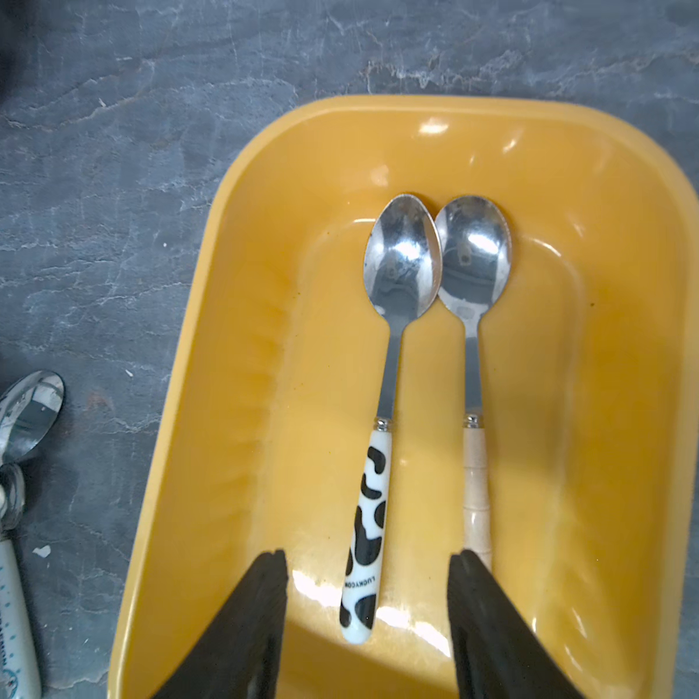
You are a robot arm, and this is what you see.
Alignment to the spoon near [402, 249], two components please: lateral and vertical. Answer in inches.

0.6 inches to the right, then 1.8 inches up

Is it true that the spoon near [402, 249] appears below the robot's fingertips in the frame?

no

